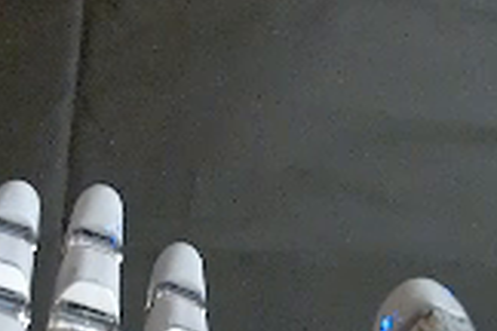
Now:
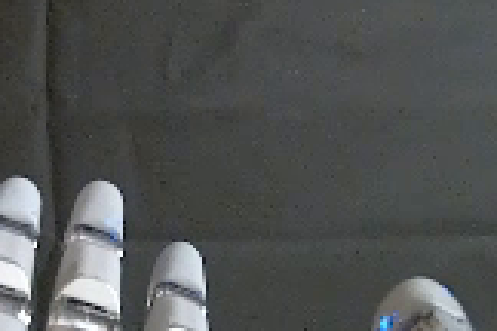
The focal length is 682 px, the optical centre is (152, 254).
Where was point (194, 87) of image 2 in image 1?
[218, 227]
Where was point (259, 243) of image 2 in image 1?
out of view
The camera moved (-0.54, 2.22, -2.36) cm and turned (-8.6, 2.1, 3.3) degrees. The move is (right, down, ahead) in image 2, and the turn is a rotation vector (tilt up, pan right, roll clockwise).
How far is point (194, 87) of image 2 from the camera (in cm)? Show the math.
Match in image 1: (218, 227)
Lens distortion: small, but non-square pixels can throw off triangulation
Depth by eye ≈ 53.2 cm
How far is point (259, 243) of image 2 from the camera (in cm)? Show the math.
Match in image 1: out of view, so can't triangulate
Depth by eye ≈ 55.7 cm
